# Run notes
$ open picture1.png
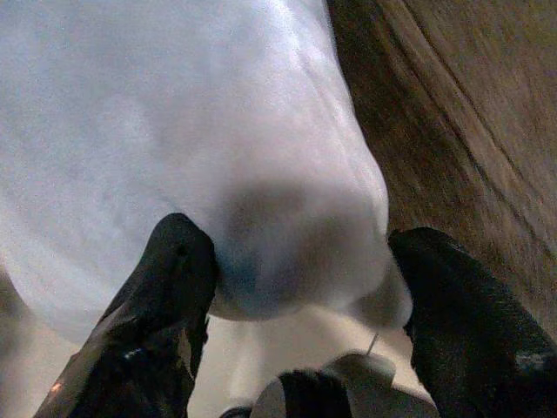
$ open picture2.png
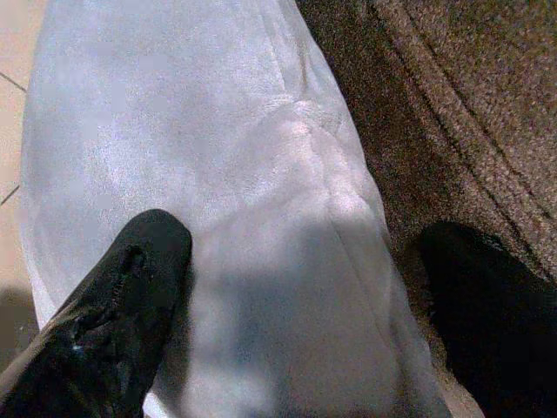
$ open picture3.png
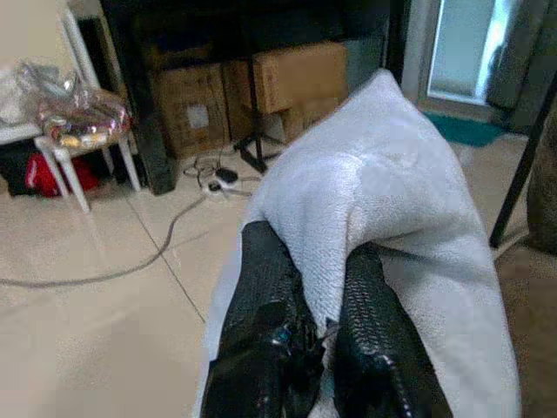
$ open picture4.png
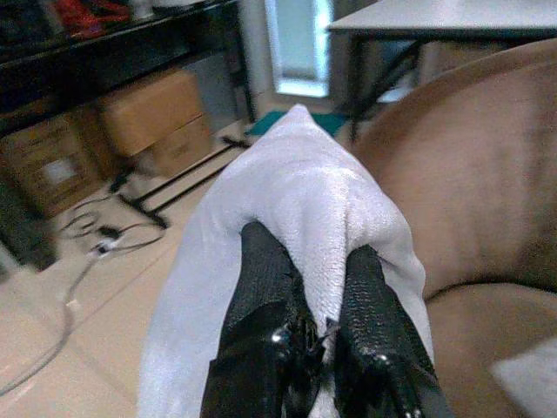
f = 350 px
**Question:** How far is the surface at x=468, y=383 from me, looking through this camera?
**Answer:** 454 mm

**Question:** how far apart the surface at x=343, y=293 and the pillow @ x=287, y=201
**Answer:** 23 mm

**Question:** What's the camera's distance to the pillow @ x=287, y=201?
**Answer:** 76 mm

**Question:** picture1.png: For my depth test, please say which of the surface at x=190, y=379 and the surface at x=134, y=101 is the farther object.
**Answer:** The surface at x=134, y=101

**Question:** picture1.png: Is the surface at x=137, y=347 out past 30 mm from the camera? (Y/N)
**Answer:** Y

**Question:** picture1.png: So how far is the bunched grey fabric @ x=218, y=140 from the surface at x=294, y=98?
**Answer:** 20 mm

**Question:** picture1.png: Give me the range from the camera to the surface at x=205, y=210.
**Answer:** 81 mm

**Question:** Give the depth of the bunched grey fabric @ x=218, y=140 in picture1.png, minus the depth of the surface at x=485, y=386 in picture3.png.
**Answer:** -24 mm

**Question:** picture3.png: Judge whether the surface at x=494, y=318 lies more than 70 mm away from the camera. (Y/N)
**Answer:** Y

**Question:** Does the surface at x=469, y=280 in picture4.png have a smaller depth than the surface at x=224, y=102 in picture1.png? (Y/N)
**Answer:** N

